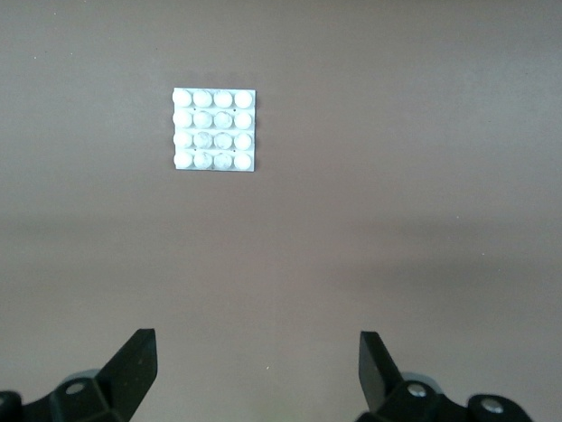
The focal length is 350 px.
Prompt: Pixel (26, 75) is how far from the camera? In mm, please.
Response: 559

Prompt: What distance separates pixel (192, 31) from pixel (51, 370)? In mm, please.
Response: 662

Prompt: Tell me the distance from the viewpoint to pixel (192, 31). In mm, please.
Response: 537

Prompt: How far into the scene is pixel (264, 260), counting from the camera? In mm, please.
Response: 603

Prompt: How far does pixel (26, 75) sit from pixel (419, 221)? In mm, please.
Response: 681

